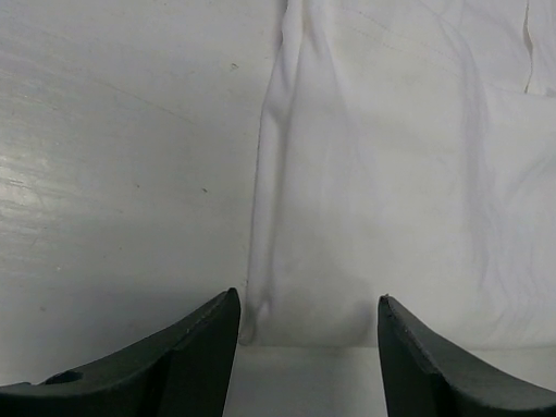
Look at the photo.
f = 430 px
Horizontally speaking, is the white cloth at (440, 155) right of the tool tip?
yes
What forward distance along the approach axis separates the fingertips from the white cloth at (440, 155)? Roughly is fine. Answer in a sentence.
Projected onto the approach axis, the distance from the fingertips to the white cloth at (440, 155) comes to 72 mm.
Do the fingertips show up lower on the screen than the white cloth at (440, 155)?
Yes.
